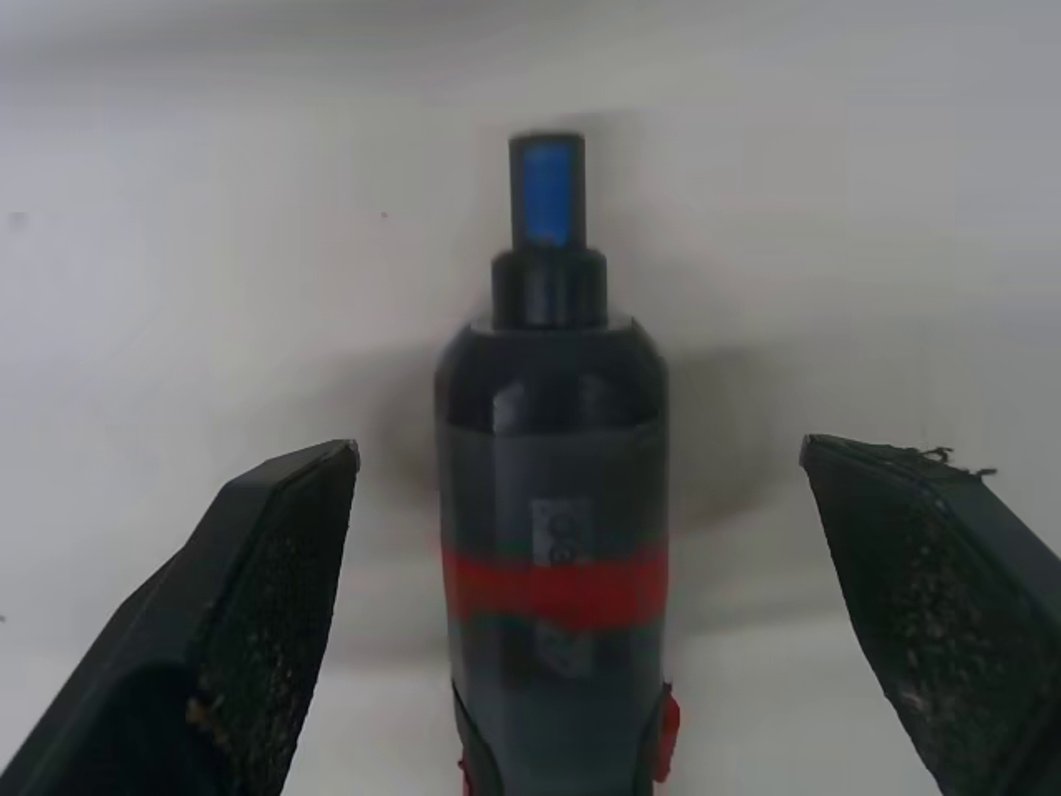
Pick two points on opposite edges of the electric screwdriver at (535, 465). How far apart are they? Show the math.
Actual span ~ 3.4 cm
Edges: (438, 468), (667, 461)
Span in the image = sqrt((667 - 438)**2 + (468 - 461)**2) = 229 px
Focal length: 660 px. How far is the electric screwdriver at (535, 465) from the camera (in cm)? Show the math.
Depth = focal length * actual span / span in the image = 660 * 3.4 / 229 = 9.8 cm
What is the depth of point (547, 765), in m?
0.100
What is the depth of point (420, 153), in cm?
10.0
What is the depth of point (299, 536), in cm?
7.8
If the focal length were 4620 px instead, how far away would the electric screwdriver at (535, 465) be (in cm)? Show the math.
Depth = focal length * actual span / span in the image = 4620 * 3.4 / 229 = 68.6 cm
